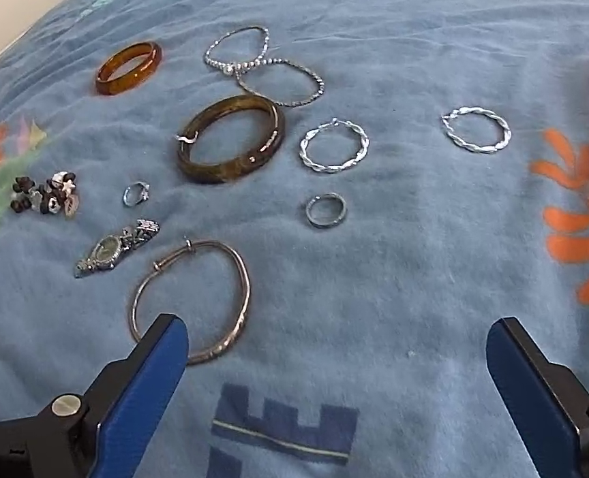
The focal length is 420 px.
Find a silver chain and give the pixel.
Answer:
[262,67]

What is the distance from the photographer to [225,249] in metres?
0.219

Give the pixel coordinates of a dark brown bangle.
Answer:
[232, 138]

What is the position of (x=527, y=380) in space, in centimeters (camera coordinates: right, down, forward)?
(5.2, 3.4, 8.2)

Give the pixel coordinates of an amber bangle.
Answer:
(127, 69)

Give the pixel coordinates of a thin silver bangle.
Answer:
[192,300]

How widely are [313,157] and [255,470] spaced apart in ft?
0.554

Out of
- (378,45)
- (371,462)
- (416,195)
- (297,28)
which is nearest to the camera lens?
(371,462)

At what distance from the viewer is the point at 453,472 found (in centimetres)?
13.3

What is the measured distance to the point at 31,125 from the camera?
370 mm

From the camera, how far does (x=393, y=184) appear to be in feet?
0.698

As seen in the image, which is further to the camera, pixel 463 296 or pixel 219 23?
pixel 219 23

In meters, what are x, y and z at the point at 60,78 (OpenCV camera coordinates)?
(-0.282, -0.181, 0.416)

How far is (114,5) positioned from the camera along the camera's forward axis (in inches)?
21.05

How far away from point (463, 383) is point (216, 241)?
142 millimetres

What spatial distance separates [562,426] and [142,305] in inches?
7.87

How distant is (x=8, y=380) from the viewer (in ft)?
0.657

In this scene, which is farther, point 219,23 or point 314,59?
point 219,23

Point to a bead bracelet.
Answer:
(48, 196)

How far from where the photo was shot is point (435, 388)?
15.3 centimetres

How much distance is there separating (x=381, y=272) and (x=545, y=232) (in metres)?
0.083

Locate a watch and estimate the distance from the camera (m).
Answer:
[117,247], 0.245 m

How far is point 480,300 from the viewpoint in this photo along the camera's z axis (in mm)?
168
